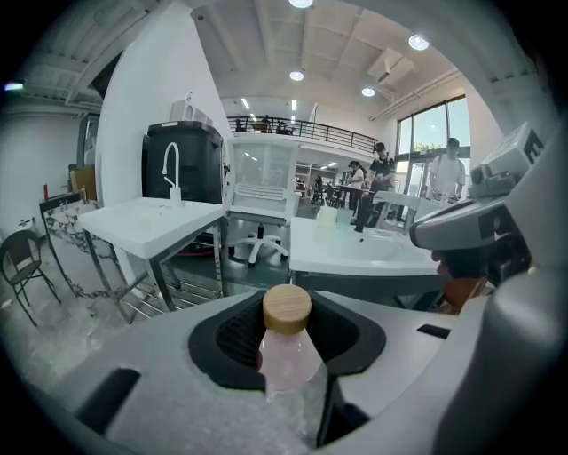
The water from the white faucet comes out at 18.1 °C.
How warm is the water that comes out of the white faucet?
18.1 °C

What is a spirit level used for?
It is used to check whether a surface is perfectly horizontal or vertical.

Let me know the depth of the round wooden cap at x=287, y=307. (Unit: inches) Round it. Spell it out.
three inches

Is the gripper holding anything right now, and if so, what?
Yes, it has a pale pink bottle with a round wooden cap between its black jaws.

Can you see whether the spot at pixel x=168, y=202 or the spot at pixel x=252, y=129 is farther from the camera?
the spot at pixel x=252, y=129

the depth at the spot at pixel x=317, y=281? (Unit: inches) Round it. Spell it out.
thirteen inches

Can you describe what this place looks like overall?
It is a bright, open indoor space with a high ceiling, round ceiling lights and an upper level behind a railing. White tables, one with a sink and curved faucet, stand in the middle, along with some chairs. Several people are standing in the background near large windows.

